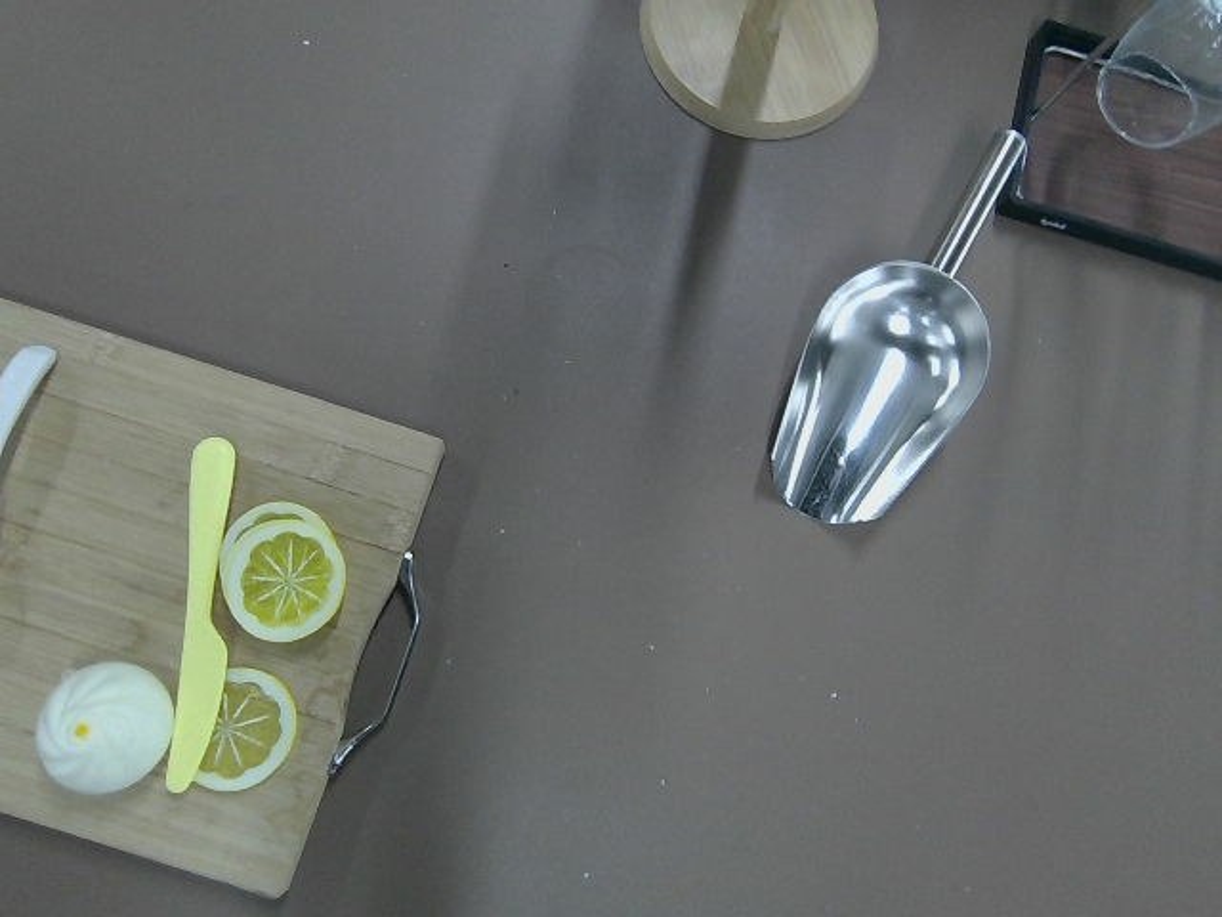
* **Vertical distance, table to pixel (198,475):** 0.02 metres
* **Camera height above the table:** 0.49 metres
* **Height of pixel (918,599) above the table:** 0.00 metres
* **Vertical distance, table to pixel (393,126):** 0.00 metres
